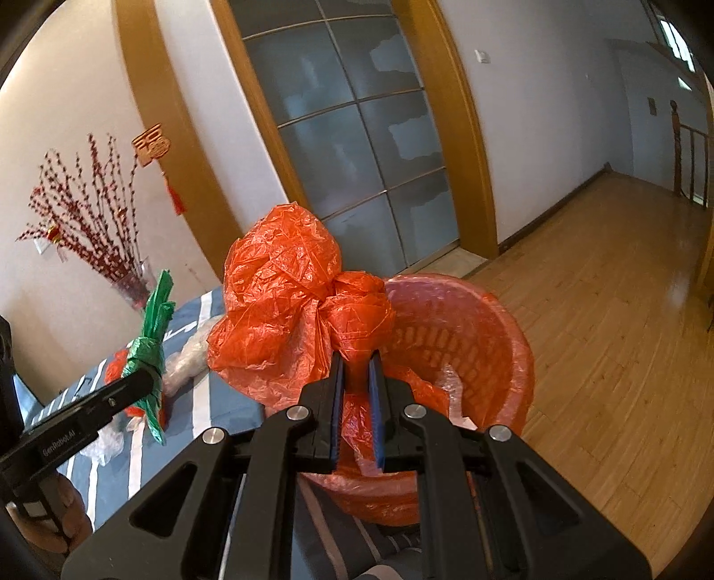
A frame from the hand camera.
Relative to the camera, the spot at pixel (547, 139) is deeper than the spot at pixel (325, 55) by 0.45 metres.
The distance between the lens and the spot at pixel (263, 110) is 0.75 metres.
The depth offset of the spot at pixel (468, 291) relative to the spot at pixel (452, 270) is -1.30 metres.
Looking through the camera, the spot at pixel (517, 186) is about 1.44 metres away.
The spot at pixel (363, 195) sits 1.37 metres from the camera.
